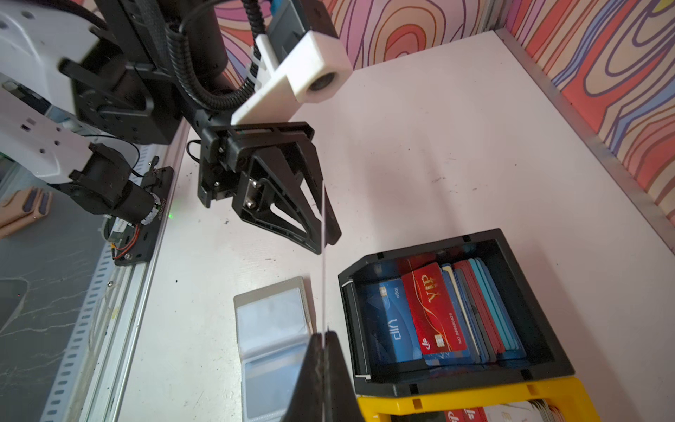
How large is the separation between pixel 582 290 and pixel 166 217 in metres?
0.639

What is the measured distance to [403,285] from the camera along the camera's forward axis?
30.9 cm

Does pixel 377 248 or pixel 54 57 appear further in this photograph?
pixel 377 248

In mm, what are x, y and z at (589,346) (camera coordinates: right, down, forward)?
(280, 134, 250)

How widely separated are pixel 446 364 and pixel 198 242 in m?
0.403

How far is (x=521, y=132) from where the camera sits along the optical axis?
38.0 centimetres

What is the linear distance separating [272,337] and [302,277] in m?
0.081

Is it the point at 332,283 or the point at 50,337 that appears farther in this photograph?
the point at 50,337

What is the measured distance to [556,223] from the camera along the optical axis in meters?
0.309

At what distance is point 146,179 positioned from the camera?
495 millimetres

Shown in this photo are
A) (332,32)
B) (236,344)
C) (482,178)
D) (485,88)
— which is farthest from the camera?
(485,88)

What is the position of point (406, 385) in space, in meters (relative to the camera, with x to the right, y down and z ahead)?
(0.070, 0.141, 0.205)

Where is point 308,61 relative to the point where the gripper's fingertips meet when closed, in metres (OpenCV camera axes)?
(-0.011, -0.128, 0.037)

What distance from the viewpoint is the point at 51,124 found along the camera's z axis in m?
0.300

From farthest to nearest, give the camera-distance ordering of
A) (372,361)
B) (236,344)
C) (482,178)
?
1. (482,178)
2. (236,344)
3. (372,361)

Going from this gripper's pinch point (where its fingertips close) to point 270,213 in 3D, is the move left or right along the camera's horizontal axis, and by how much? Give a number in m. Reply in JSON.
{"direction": "left", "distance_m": 0.048}

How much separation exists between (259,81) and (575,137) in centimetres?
46.7

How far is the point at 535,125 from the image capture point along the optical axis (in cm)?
38.0

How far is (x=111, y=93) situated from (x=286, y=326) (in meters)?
0.292

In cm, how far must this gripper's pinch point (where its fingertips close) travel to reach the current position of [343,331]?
23.1

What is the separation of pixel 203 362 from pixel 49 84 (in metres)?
0.325

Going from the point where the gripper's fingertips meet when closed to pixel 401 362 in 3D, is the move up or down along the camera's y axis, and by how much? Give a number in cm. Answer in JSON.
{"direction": "down", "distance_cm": 11.3}

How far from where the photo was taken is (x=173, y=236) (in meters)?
0.434

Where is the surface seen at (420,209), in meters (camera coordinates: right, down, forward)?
(0.143, -0.001, 0.356)

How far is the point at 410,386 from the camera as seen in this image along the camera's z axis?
0.203 metres

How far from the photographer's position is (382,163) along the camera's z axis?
0.408 metres
